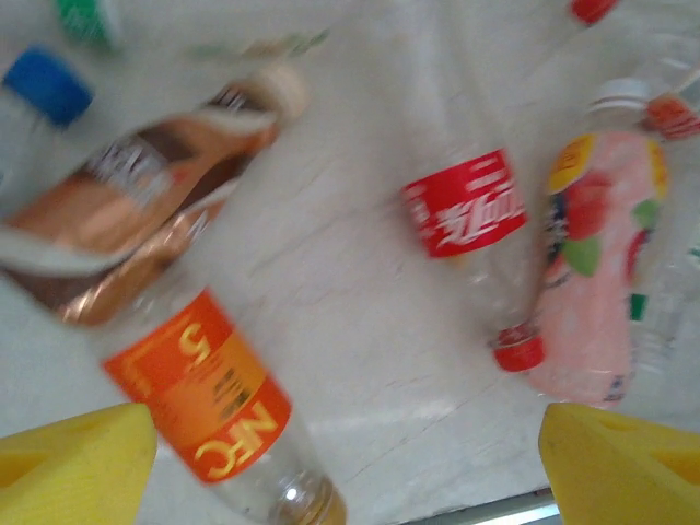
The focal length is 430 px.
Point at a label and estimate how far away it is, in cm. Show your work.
Location: (217, 405)
Opposite edges: (156, 330), (254, 460)
Size in pixels = √((254 − 156)² + (460 − 330)²) = 163 px
Real size ≈ 7.2 cm
Depth = focal length × real size / size in pixels = 430 × 7.2 / 163 = 19.0 cm
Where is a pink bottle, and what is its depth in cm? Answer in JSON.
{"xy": [608, 181], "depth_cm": 25.4}
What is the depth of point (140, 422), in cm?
8.7
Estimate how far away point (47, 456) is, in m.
0.068
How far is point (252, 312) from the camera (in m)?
0.248
